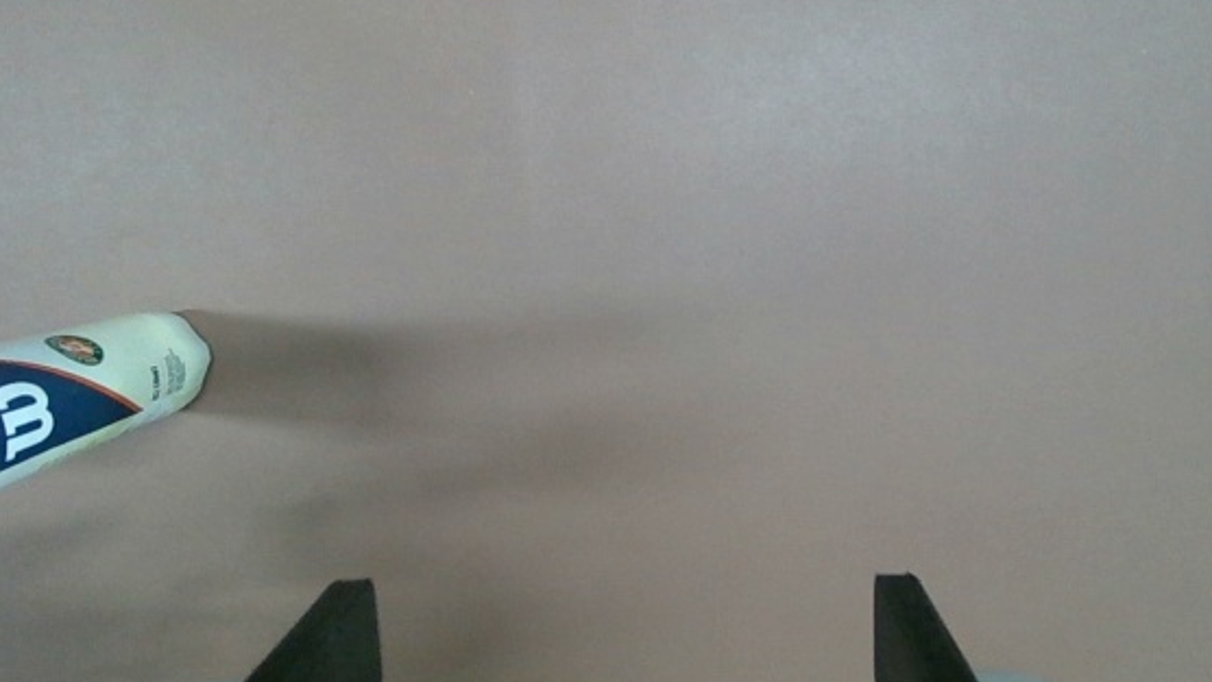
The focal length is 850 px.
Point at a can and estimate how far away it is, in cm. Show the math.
Position in the image: (79, 380)
Edges: (57, 334), (104, 440)
Span in the image = sqrt((104 - 57)^2 + (440 - 334)^2) = 116 px
True span: about 6.6 cm
Distance from the camera = focal length * true span / span in the image = 850 * 6.6 / 116 = 48.4 cm
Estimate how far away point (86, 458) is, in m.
0.60
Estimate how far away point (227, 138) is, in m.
0.58
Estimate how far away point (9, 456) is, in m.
0.40
